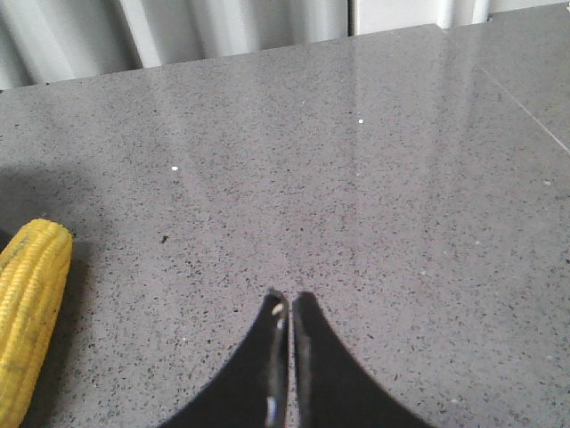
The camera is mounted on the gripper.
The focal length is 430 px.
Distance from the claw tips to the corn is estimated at 245 millimetres.
